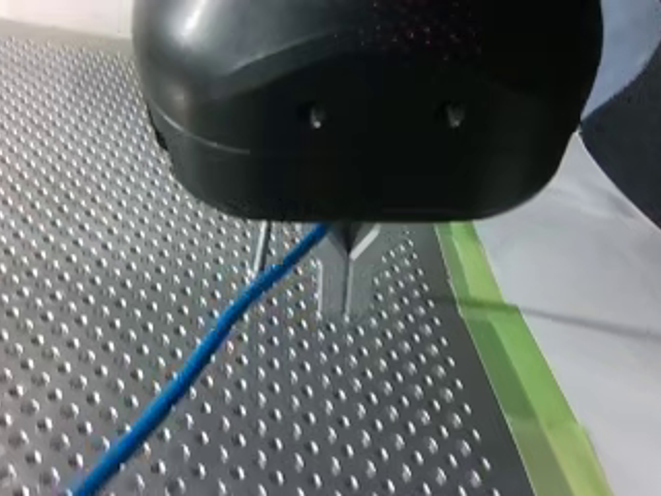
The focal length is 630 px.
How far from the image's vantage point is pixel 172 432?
1.073 ft

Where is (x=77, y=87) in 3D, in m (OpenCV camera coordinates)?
(-0.266, -0.169, 0.656)

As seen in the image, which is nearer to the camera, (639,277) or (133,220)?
(133,220)

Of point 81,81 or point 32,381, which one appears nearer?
point 32,381

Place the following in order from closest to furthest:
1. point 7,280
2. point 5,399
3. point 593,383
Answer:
point 5,399 < point 7,280 < point 593,383

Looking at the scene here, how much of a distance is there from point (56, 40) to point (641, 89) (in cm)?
73.5

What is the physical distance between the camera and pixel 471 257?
1.784 ft

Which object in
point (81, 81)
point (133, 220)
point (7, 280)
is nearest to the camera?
point (7, 280)

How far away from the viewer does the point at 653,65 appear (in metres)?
0.836

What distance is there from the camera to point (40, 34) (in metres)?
0.755

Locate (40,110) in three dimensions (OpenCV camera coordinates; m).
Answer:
(-0.278, -0.131, 0.594)

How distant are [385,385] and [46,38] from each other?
2.033 ft

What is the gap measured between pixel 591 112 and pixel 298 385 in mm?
702

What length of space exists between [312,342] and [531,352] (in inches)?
6.34

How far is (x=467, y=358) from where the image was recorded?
0.432m

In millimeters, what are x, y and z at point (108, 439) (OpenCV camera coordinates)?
(-114, 98, 315)

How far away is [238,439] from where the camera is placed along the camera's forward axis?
0.337 meters

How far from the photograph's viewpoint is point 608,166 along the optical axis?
835mm

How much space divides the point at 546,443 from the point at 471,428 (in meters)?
0.046

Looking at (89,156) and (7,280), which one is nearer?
(7,280)

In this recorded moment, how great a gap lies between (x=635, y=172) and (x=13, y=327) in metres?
0.734

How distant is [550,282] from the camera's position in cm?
54.3

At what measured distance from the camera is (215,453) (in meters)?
0.323
